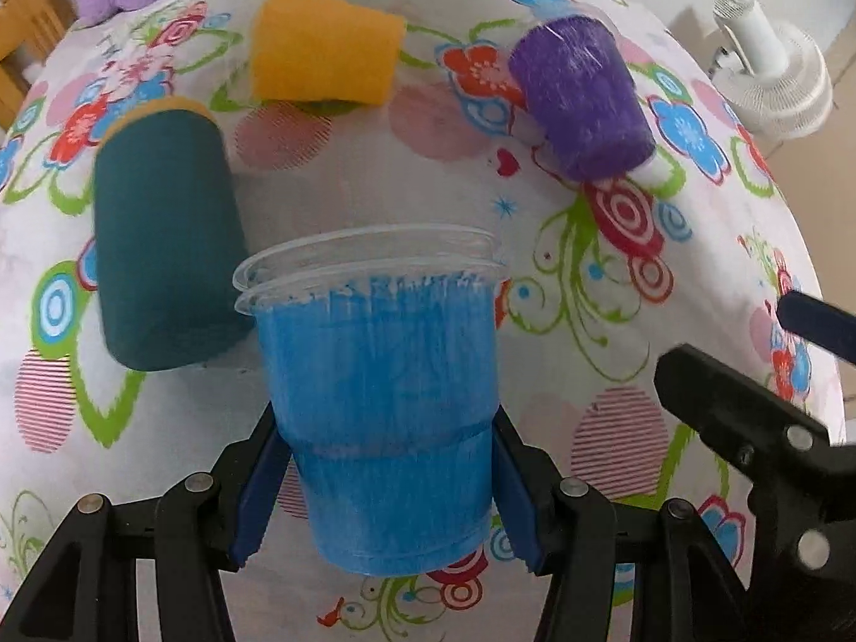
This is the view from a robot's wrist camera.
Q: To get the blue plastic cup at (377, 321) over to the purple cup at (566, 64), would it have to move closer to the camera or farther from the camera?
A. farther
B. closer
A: A.
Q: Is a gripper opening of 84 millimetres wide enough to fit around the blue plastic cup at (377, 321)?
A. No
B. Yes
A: B.
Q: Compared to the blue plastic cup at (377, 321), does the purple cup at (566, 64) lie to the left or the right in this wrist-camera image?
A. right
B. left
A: A.
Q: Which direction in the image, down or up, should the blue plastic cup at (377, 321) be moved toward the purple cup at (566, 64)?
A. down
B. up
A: B.
